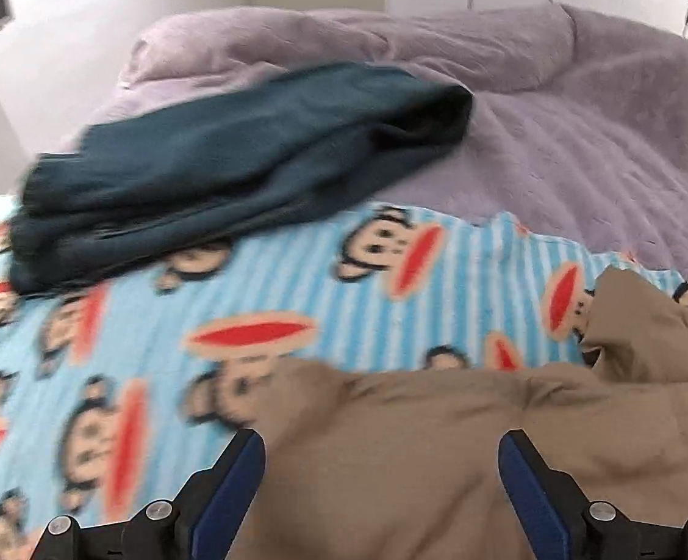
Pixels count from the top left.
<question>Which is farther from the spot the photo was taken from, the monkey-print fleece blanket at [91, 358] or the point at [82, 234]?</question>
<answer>The point at [82, 234]</answer>
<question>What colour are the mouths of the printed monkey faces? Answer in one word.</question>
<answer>Red</answer>
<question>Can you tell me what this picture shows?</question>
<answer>A gripper is held over a tan garment or cloth, with a blue striped monkey-print blanket, a folded dark piece of clothing and a soft purplish-grey cover behind it.</answer>
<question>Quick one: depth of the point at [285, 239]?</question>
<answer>26.5 cm</answer>
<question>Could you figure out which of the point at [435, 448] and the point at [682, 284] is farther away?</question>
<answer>The point at [682, 284]</answer>
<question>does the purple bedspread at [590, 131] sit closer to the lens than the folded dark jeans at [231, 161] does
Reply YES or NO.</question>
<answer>NO</answer>
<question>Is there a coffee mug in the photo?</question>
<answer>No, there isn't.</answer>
